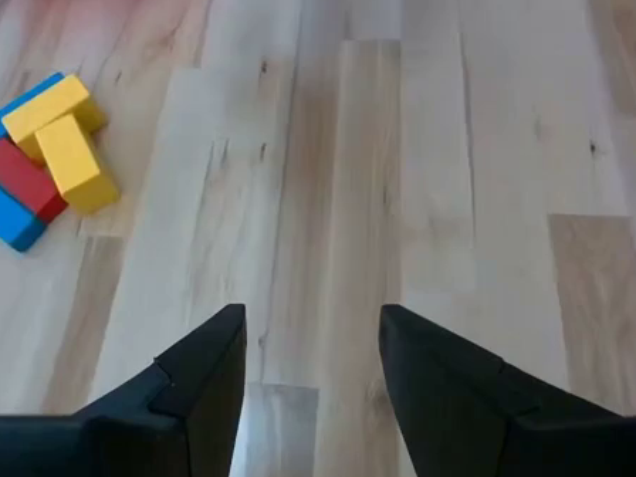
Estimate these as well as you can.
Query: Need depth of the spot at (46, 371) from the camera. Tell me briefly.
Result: Roughly 0.261 meters from the viewpoint.
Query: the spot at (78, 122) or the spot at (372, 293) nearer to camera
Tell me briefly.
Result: Going with the spot at (372, 293).
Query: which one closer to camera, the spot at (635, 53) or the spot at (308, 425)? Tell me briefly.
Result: The spot at (308, 425) is nearer the lens.
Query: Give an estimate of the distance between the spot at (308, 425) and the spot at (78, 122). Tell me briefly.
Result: ~0.260 meters
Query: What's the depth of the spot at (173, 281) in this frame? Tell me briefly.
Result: 0.283 meters from the camera.
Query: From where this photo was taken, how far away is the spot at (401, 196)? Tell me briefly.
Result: Maybe 0.303 meters.
